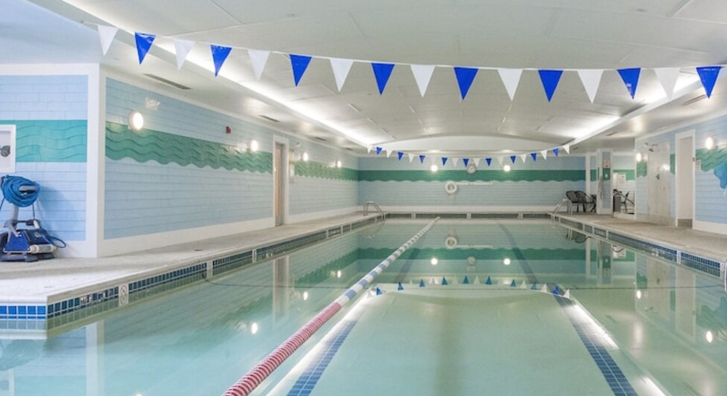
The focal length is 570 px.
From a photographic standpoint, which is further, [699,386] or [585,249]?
[585,249]

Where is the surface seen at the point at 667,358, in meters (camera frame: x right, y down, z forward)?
(1.87, 0.99, 3.19)

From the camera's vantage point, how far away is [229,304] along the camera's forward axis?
5352 millimetres

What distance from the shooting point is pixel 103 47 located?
239 inches

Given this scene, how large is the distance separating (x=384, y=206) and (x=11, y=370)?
1898 centimetres

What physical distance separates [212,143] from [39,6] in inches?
207

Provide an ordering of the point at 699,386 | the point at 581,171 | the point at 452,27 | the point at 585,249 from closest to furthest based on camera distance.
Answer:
the point at 699,386, the point at 452,27, the point at 585,249, the point at 581,171

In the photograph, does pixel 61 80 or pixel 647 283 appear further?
pixel 61 80

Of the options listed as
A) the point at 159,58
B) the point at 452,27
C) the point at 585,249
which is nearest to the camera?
the point at 452,27

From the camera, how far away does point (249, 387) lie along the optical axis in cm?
304

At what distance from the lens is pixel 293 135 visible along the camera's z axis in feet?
46.7

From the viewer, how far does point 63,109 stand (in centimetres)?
748

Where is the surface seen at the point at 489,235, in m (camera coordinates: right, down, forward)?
(2.93, 0.87, 12.63)

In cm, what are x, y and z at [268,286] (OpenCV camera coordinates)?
(-97, 95, 627)

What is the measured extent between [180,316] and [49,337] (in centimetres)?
89

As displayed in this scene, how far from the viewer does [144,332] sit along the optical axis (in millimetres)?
4385

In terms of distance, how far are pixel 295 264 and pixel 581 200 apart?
13.6 m

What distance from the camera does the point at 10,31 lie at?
5990mm

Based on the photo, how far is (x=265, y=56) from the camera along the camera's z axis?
6505mm

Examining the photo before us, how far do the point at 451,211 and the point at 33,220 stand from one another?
15.7 meters

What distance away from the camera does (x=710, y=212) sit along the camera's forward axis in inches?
393

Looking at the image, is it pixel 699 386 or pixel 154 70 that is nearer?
pixel 699 386

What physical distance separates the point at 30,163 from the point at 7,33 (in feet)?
6.40
